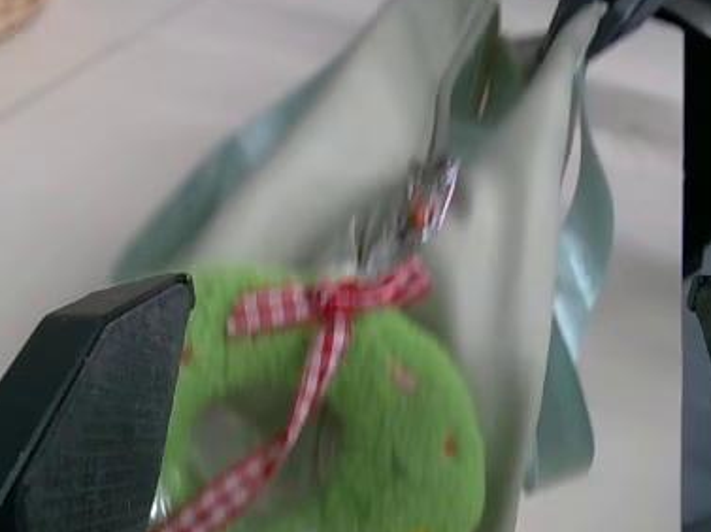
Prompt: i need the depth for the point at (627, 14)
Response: 0.274 metres

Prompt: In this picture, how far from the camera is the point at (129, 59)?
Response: 0.467 metres

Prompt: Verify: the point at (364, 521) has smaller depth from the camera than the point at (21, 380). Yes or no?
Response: no

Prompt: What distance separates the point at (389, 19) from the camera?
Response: 0.225 metres

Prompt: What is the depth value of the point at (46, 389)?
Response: 0.068 metres

